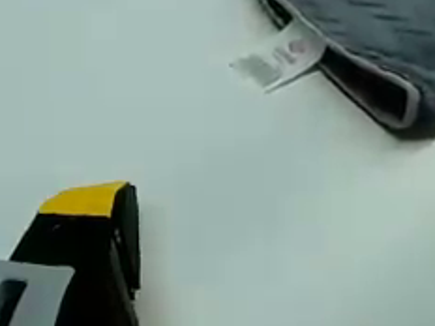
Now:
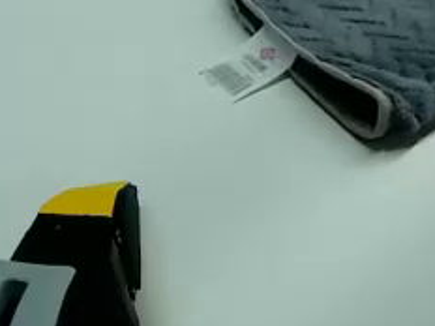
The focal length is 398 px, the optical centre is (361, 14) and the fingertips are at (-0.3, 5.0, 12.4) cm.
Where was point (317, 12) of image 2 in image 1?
[344, 7]
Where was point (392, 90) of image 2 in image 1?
[420, 82]
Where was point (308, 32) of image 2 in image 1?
[337, 26]
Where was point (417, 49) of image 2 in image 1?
out of view
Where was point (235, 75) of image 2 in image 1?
[266, 67]
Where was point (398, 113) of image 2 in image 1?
[426, 104]
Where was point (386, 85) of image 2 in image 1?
[414, 77]
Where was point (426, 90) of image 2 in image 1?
out of view
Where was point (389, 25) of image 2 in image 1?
[413, 21]
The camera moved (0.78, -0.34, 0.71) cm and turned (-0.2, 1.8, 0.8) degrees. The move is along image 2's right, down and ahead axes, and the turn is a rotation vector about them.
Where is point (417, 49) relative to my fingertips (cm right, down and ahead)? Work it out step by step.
Same point in image 1: out of view, so can't triangulate
Depth ≈ 23.8 cm
Right of the camera = (x - centre x) × depth / focal length = (417 - 361) × 23.8 / 398 = 3.3 cm
Down from the camera = (y - centre y) × depth / focal length = (49 - 14) × 23.8 / 398 = 2.1 cm
From the fingertips = (right, down, depth) - fingertips = (3.3, 2.1, 23.8) - (-0.3, 5.0, 12.4) = (3.6, -2.9, 11.4) cm
Would the fingertips close on that exact spot? no
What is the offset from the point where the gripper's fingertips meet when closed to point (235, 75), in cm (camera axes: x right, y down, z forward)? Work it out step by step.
Same point in image 1: (266, 67)
Lens distortion: too large to triangulate
Depth ≈ 19.6 cm
Right of the camera ≈ -6.5 cm
Down from the camera ≈ 3.2 cm
From the fingertips = (right, down, depth) - fingertips = (-6.5, 3.2, 19.6) - (-0.3, 5.0, 12.4) = (-6.2, -1.8, 7.2) cm
Would the fingertips close on that exact spot? no
